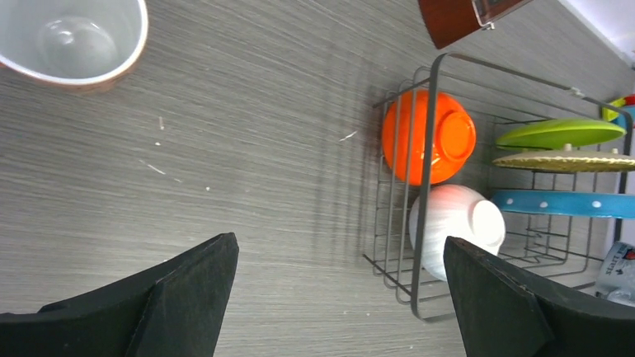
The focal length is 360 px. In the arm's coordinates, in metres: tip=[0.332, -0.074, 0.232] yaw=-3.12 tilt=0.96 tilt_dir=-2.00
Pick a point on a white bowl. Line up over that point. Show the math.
White bowl: at (463, 216)
Going straight down, the gripper lands at: (219, 210)
Error right in the image ≈ 0.233 m
Error up in the image ≈ -0.009 m
Image right, in the arm's axes = (cos(yaw), sin(yaw)) = (cos(-3.12), sin(-3.12)) = (-1.000, -0.022)
Image up, in the arm's axes = (-sin(yaw), cos(yaw)) = (0.022, -1.000)
Move = error right * image right + error up * image up = 0.233 * (-1.000, -0.022) + (-0.009) * (0.022, -1.000) = (-0.233, 0.004) m
Target = tip + move = (0.332, -0.074) + (-0.233, 0.004) = (0.099, -0.070) m
Distance to move = sqrt((-0.233)^2 + 0.004^2) = 0.233 m
Lined up already (within 0.02 m)? 0.233 >= 0.02, so no
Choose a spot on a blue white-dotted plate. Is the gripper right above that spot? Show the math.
Blue white-dotted plate: at (521, 201)
Going straight down, the gripper lands at: (219, 210)
Error right in the image ≈ 0.318 m
Error up in the image ≈ 0.005 m
Image right, in the arm's axes = (cos(yaw), sin(yaw)) = (cos(-3.12), sin(-3.12)) = (-1.000, -0.022)
Image up, in the arm's axes = (-sin(yaw), cos(yaw)) = (0.022, -1.000)
Move = error right * image right + error up * image up = 0.318 * (-1.000, -0.022) + 0.005 * (0.022, -1.000) = (-0.318, -0.012) m
Target = tip + move = (0.332, -0.074) + (-0.318, -0.012) = (0.014, -0.086) m
Distance to move = sqrt((-0.318)^2 + (-0.012)^2) = 0.318 m
Lined up (within 0.02 m)? 0.318 >= 0.02, so no
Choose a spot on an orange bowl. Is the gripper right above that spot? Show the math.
Orange bowl: at (455, 132)
Going straight down, the gripper lands at: (219, 210)
Error right in the image ≈ 0.219 m
Error up in the image ≈ 0.079 m
Image right, in the arm's axes = (cos(yaw), sin(yaw)) = (cos(-3.12), sin(-3.12)) = (-1.000, -0.022)
Image up, in the arm's axes = (-sin(yaw), cos(yaw)) = (0.022, -1.000)
Move = error right * image right + error up * image up = 0.219 * (-1.000, -0.022) + 0.079 * (0.022, -1.000) = (-0.217, -0.084) m
Target = tip + move = (0.332, -0.074) + (-0.217, -0.084) = (0.115, -0.158) m
Distance to move = sqrt((-0.217)^2 + (-0.084)^2) = 0.233 m
Lined up (within 0.02 m)? 0.233 >= 0.02, so no
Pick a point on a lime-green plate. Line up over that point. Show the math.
Lime-green plate: at (545, 135)
Going straight down, the gripper lands at: (219, 210)
Error right in the image ≈ 0.367 m
Error up in the image ≈ 0.086 m
Image right, in the arm's axes = (cos(yaw), sin(yaw)) = (cos(-3.12), sin(-3.12)) = (-1.000, -0.022)
Image up, in the arm's axes = (-sin(yaw), cos(yaw)) = (0.022, -1.000)
Move = error right * image right + error up * image up = 0.367 * (-1.000, -0.022) + 0.086 * (0.022, -1.000) = (-0.365, -0.094) m
Target = tip + move = (0.332, -0.074) + (-0.365, -0.094) = (-0.033, -0.168) m
Distance to move = sqrt((-0.365)^2 + (-0.094)^2) = 0.377 m
Lined up already (within 0.02 m)? 0.377 >= 0.02, so no
